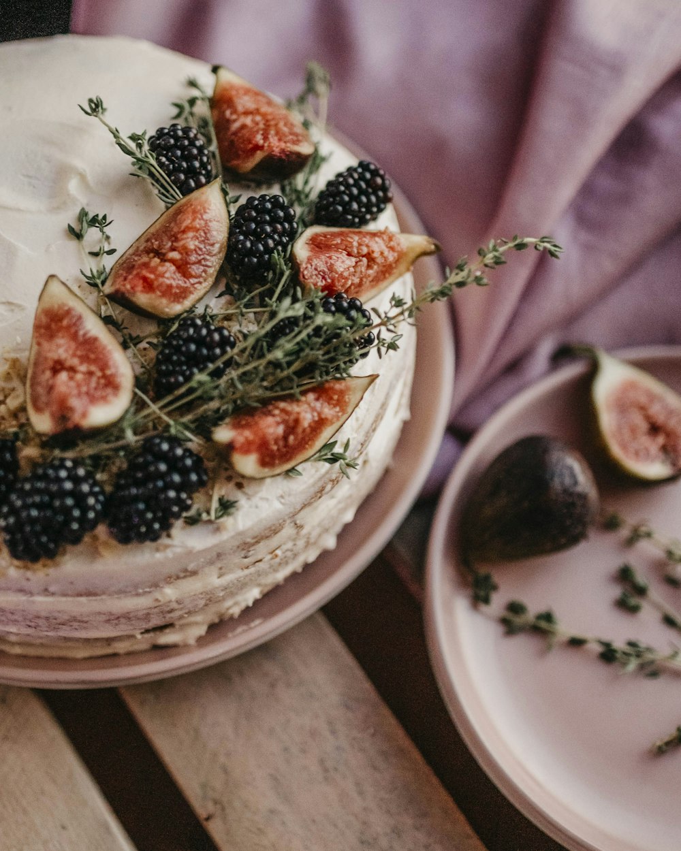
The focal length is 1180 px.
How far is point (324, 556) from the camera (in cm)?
40.6
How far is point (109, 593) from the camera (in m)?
0.34
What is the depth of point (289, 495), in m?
0.34
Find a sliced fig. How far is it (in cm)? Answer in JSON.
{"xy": [289, 426], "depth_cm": 33.4}
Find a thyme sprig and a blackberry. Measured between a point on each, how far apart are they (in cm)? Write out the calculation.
Thyme sprig: at (285, 353), depth ≈ 32.6 cm
Blackberry: at (154, 489), depth ≈ 31.3 cm
Difference across the image ≈ 5.0 cm
Depth difference = 32.6 − 31.3 = 1.3 cm
Straight-line distance = √(difference across the image² + depth difference²) = √(5.0² + 1.3²) = 5.2 cm
